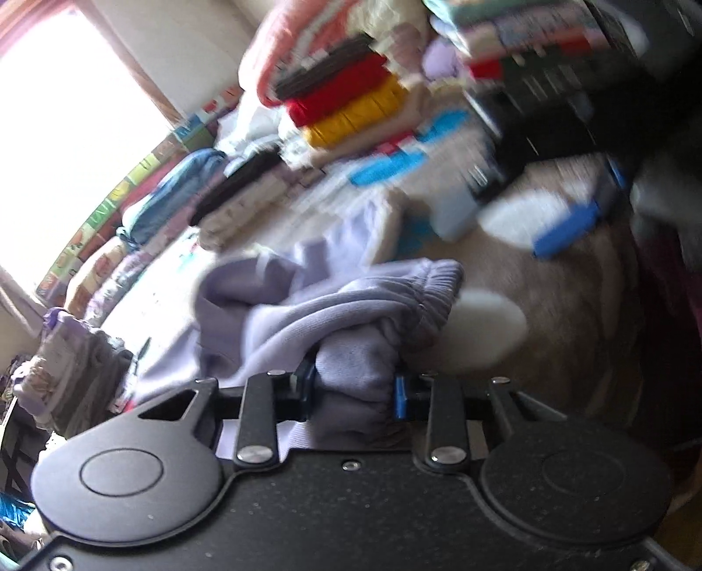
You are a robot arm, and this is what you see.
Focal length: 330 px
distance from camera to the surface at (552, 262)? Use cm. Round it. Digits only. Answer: 20
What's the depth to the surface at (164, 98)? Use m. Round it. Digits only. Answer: 1.40
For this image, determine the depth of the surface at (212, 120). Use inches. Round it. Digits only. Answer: 61
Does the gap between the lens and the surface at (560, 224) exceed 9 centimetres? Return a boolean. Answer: True
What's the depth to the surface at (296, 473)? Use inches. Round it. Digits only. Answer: 2
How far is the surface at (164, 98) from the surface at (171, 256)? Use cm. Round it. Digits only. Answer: 117
